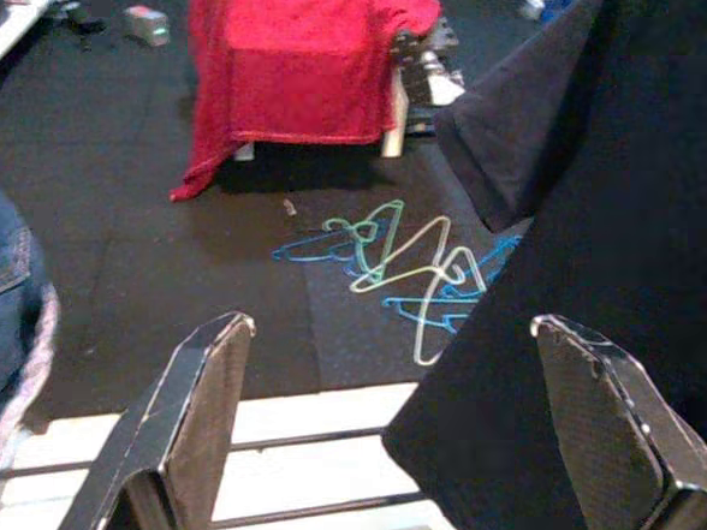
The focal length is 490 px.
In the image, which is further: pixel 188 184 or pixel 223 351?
pixel 188 184

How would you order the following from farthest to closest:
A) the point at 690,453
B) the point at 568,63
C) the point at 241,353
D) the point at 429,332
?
the point at 429,332 → the point at 568,63 → the point at 241,353 → the point at 690,453

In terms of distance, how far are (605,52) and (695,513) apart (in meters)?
0.310

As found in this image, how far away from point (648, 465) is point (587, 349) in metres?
0.025

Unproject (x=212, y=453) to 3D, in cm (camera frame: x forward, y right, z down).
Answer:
(8.5, -2.4, 3.3)

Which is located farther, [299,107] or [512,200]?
[299,107]

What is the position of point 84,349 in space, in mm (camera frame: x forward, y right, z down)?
(938, -506, 159)

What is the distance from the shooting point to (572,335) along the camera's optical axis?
9.6 cm

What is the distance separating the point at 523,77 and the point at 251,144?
1184mm

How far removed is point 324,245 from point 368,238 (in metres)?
0.114

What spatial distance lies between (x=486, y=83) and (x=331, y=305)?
0.772 meters

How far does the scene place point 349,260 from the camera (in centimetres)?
117.9

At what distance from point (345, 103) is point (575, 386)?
1134 mm

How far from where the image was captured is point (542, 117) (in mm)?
331

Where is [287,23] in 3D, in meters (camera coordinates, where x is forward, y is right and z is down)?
(1.087, -0.144, -0.532)

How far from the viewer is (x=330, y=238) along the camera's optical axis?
1.227 metres

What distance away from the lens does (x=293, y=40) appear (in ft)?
3.544

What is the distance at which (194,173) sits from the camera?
126.6 centimetres

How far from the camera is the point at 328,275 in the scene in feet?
3.738

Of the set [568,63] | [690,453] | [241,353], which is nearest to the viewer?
[690,453]

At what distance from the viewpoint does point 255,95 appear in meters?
1.099

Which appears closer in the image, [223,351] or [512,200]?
[223,351]

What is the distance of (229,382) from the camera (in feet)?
0.320
